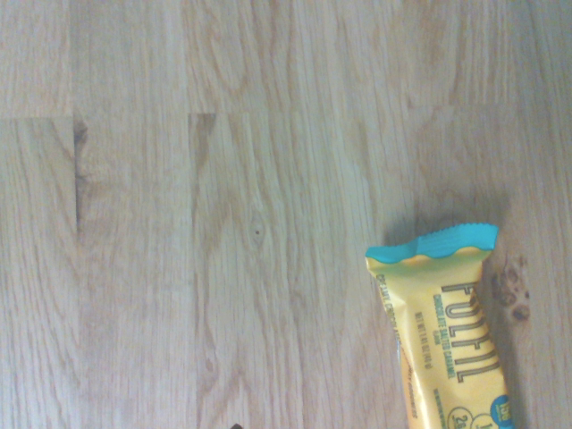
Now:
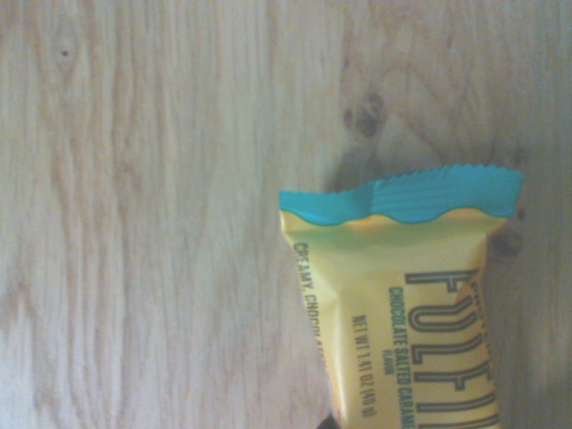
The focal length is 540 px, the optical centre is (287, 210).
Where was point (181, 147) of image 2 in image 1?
[327, 279]
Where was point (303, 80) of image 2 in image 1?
[393, 234]
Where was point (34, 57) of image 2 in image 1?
[239, 236]
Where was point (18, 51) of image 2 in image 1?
[230, 233]
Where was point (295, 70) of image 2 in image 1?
[387, 229]
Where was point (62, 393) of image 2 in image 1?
out of view
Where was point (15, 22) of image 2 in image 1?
[227, 216]
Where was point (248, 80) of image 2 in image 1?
[362, 237]
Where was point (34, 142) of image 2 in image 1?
[243, 285]
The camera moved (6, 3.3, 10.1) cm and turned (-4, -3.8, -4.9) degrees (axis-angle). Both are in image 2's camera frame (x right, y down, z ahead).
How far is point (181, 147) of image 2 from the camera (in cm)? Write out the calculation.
Same point in image 1: (327, 279)
Lens distortion: small
Corrected for the turn = (327, 279) rotated by (4, 3.8, 4.9) degrees = (358, 246)
Disparity in x = 358 - 181 = 177 px
Pixels from centre = 358 - 287 = 71 px
Depth = (focal length × move right - pixels from centre × move ahead) / disparity = (540 × 6 - 71 × 10.1) / 177 = (3240 - 717.1) / 177 = 2522.9 / 177 = 14.3 cm
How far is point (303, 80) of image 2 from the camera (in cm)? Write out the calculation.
Same point in image 1: (393, 234)
Lens distortion: small
Corrected for the turn = (393, 234) rotated by (4, 3.8, 4.9) degrees = (430, 207)
Disparity in x = 430 - 303 = 127 px
Pixels from centre = 430 - 287 = 143 px
Depth = (focal length × move right - pixels from centre × move ahead) / disparity = (540 × 6 - 143 × 10.1) / 127 = (3240 - 1444.3) / 127 = 1795.7 / 127 = 14.1 cm
